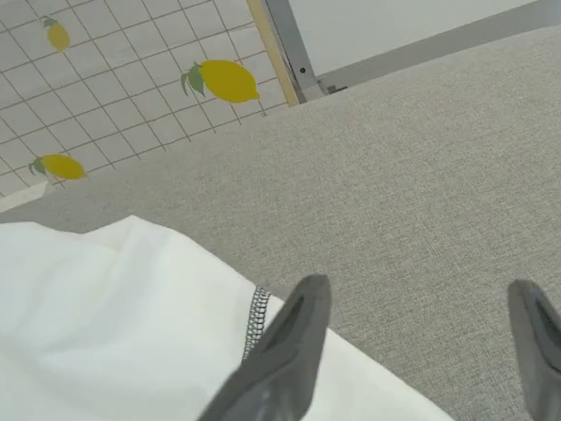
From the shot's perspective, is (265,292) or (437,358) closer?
(437,358)

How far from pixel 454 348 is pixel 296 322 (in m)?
0.127

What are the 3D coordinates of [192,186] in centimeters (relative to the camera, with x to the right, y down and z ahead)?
(-5.8, -1.5, 35.2)

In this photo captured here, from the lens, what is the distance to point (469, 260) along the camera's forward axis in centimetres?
22.0

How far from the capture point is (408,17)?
1.014 meters

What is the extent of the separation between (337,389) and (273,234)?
11.6 cm

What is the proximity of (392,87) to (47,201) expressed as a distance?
28.5cm

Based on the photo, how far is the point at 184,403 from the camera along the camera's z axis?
0.672ft

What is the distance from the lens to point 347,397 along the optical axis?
0.181m

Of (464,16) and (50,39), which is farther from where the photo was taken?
(464,16)

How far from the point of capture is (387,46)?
1.049 m

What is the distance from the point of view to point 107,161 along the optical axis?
94.4cm

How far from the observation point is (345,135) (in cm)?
34.4

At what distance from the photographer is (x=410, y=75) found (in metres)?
0.390

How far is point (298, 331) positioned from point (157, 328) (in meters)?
0.153

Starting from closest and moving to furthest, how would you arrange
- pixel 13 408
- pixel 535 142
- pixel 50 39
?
pixel 13 408 < pixel 535 142 < pixel 50 39

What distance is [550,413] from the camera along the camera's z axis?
7.1 cm

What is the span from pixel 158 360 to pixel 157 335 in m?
0.012

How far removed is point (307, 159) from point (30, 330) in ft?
0.603

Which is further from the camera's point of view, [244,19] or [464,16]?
[464,16]

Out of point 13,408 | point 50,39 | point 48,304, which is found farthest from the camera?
point 50,39

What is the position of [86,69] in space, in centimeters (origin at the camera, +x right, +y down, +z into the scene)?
(-29.6, -22.1, 84.7)

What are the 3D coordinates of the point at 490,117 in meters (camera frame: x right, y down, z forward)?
(0.145, -0.067, 0.306)
